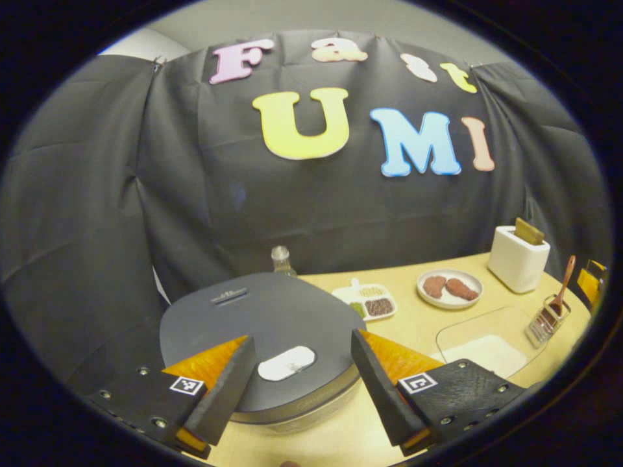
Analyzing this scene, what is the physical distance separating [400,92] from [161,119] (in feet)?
3.297

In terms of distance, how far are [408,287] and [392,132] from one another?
2.097 feet

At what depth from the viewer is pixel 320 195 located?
722 mm

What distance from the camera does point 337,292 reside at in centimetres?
62.8

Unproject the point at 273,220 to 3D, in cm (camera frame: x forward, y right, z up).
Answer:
(73.3, -13.6, 5.2)

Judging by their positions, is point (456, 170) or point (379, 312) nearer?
point (379, 312)

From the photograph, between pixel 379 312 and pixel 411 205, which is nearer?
pixel 379 312

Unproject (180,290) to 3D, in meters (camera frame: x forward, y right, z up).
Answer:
(0.715, -0.551, -0.273)

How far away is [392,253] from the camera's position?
0.792 m

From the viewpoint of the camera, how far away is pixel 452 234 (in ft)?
2.528

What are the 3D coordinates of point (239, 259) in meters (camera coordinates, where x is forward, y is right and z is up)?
(0.757, -0.278, -0.114)

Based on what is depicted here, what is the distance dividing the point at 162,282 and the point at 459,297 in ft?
3.533

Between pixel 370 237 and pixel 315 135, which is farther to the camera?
pixel 370 237

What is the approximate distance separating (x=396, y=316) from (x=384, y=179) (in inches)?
20.92

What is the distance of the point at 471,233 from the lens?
0.770 meters

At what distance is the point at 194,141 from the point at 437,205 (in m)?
1.006

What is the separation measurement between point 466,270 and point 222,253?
94.6 cm

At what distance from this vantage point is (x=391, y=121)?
2.142 feet

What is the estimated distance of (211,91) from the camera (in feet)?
1.927

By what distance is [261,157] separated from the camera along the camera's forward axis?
2.217 ft

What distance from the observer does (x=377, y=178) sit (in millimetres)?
713
